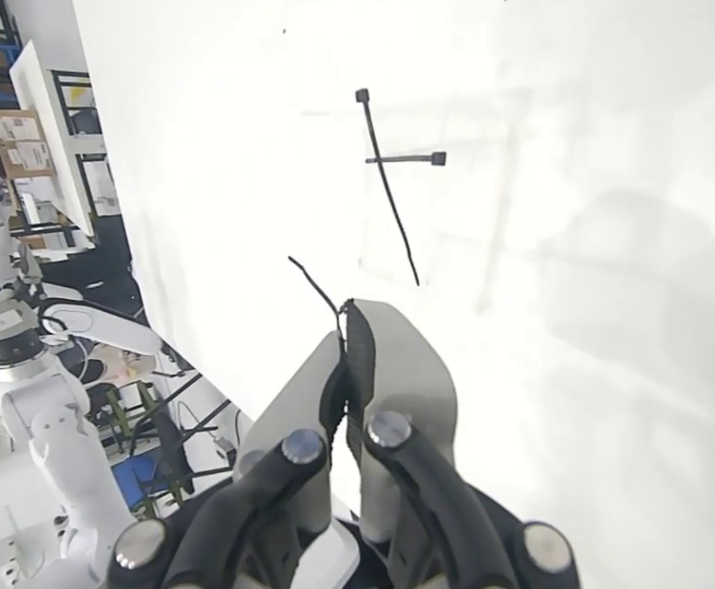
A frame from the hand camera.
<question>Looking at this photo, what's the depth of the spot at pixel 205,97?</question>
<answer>approximately 38.2 cm</answer>
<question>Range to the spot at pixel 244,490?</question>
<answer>approximately 7.3 cm</answer>
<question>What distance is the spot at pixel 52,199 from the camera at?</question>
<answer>approximately 205.7 cm</answer>
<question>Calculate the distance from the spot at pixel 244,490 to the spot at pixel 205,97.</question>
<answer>approximately 39.0 cm</answer>
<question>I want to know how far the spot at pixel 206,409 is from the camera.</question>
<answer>approximately 311.2 cm</answer>
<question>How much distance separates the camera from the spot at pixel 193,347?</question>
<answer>approximately 58.7 cm</answer>
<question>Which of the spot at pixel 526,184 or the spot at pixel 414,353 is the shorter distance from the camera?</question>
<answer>the spot at pixel 414,353</answer>
